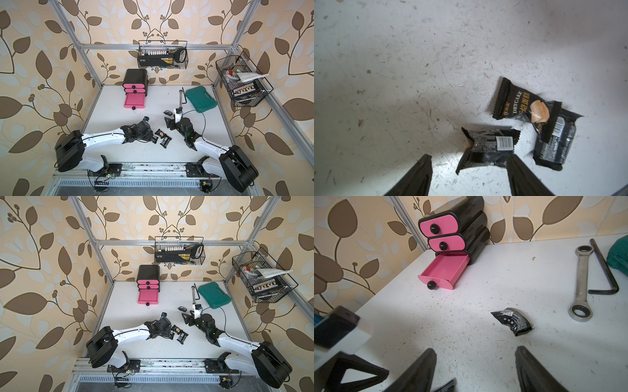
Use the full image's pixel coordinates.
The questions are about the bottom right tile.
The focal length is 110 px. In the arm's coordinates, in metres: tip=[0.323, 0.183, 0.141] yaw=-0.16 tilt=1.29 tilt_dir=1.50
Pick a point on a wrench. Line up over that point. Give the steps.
Wrench: at (582, 281)
Going straight down, the gripper lands at: (498, 384)
Offset right in the image ~ 0.220 m
Offset up in the image ~ 0.165 m
Image right, in the arm's axes = (cos(yaw), sin(yaw)) = (cos(-0.16), sin(-0.16)) = (0.987, -0.159)
Image up, in the arm's axes = (-sin(yaw), cos(yaw)) = (0.159, 0.987)
Move = offset right * image right + offset up * image up = 0.220 * (0.987, -0.159) + 0.165 * (0.159, 0.987) = (0.243, 0.128) m
Target = tip + move = (0.323, 0.183) + (0.243, 0.128) = (0.566, 0.311) m
Distance to move = sqrt(0.243**2 + 0.128**2) = 0.275 m
Lined up before the move (within 0.02 m)? 0.275 >= 0.02, so no
